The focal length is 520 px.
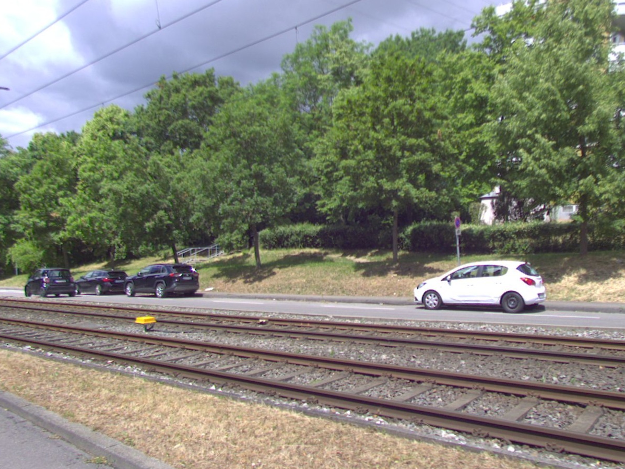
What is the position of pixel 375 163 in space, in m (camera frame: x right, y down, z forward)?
(2.60, -2.83, 21.42)

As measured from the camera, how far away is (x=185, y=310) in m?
17.2

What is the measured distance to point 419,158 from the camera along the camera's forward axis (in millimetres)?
21434

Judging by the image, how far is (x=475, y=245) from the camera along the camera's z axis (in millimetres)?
26369

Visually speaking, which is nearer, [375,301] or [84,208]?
[375,301]

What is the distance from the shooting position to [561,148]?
16440 mm

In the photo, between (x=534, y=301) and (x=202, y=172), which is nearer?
(x=534, y=301)

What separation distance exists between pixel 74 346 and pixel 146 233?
23.9 m

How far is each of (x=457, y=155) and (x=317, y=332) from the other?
19.1 meters

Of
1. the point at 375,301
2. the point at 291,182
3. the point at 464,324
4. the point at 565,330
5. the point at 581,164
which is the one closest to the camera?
the point at 565,330

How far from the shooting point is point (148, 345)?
1059cm

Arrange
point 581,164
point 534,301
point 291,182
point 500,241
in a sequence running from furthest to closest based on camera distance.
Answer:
point 291,182
point 500,241
point 581,164
point 534,301

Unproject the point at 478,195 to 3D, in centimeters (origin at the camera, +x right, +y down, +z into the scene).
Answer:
(868, -198, 2683)

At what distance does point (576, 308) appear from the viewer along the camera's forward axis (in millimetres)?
14756

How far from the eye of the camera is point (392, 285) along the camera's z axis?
71.3 feet

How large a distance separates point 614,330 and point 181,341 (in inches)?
324

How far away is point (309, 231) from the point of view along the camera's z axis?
3510cm

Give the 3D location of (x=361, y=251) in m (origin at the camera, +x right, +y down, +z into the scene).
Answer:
(3.00, 1.03, 31.94)

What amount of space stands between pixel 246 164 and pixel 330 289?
799cm

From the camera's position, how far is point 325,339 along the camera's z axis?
1034 cm

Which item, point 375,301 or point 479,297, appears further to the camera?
point 375,301

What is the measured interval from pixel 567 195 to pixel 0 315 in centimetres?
1953

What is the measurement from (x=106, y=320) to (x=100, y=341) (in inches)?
197
